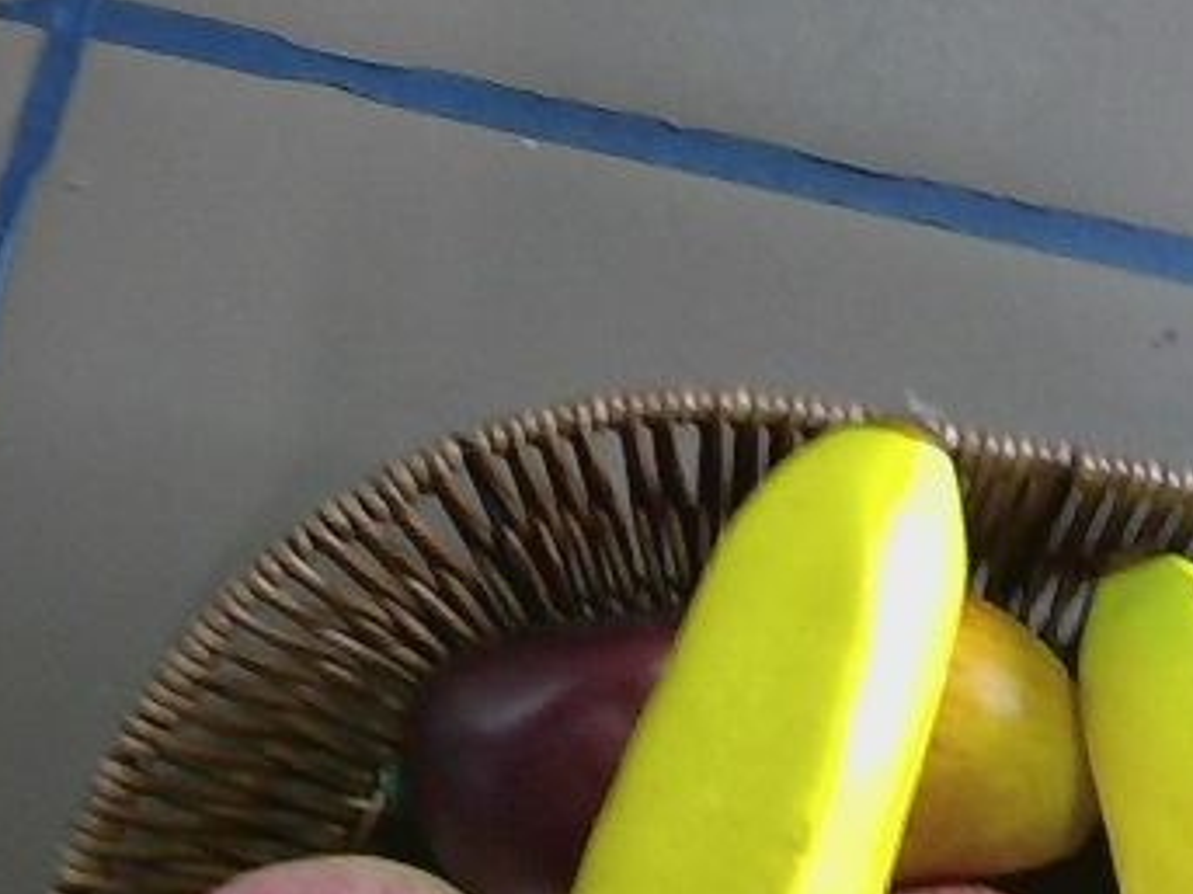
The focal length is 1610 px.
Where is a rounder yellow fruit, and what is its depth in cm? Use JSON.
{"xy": [1010, 801], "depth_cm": 26.7}
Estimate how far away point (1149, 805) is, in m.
0.254
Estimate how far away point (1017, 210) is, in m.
0.337
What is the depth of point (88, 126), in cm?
34.5
